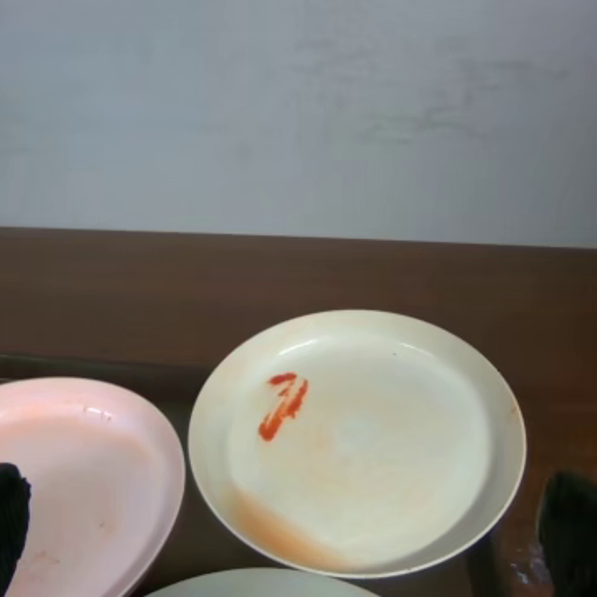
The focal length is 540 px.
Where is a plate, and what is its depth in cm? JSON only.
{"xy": [357, 428], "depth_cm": 34.5}
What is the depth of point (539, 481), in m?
0.315
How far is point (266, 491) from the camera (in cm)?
30.2
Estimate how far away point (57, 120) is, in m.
0.583
